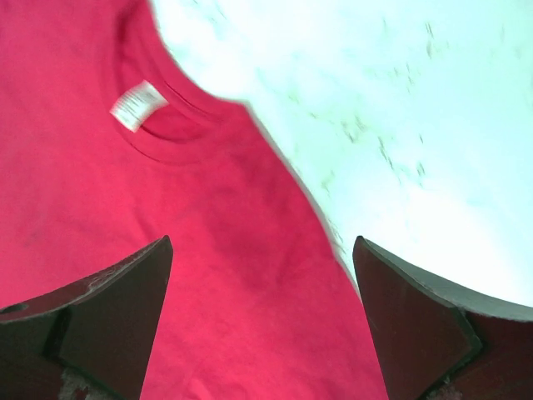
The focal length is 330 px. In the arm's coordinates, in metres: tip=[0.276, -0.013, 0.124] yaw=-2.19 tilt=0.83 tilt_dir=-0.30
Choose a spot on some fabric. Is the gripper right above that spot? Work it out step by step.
Fabric: at (263, 321)
Spot straight below the gripper: (307, 215)
Error right in the picture ≈ -0.038 m
Error up in the picture ≈ -0.092 m
Picture right, in the arm's axes = (cos(yaw), sin(yaw)) = (cos(-2.19), sin(-2.19)) = (-0.580, -0.814)
Picture up, in the arm's axes = (-sin(yaw), cos(yaw)) = (0.814, -0.580)
Move = error right × picture right + error up × picture up = -0.038 × (-0.580, -0.814) + (-0.092) × (0.814, -0.580) = (-0.053, 0.084) m
New position = tip + move = (0.276, -0.013) + (-0.053, 0.084) = (0.223, 0.071) m
Distance to move = √((-0.053)² + 0.084²) = 0.099 m
Lined up (within 0.02 m)? 0.099 ≥ 0.02, so no
